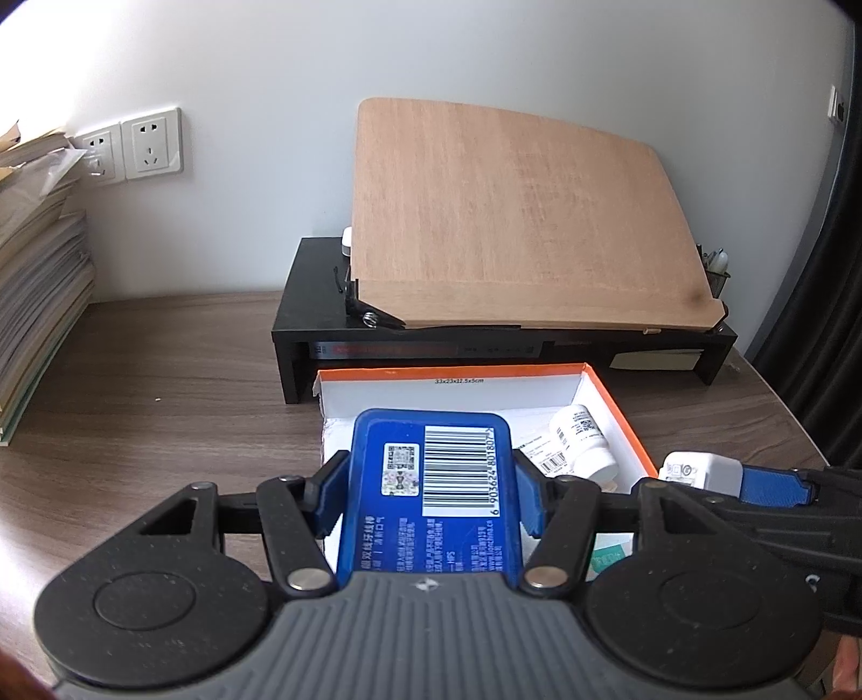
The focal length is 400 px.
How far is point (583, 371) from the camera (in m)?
0.335
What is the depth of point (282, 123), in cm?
36.3
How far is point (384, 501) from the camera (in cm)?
11.8
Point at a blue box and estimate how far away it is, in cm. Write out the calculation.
Location: (432, 492)
Edges: (348, 497), (517, 497)
Apparent size = 517 - 348 = 169 px
True size: about 5.3 cm
Depth = focal length * true size / apparent size = 400 * 5.3 / 169 = 12.5 cm
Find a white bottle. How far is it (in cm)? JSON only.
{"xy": [591, 460], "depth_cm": 24.2}
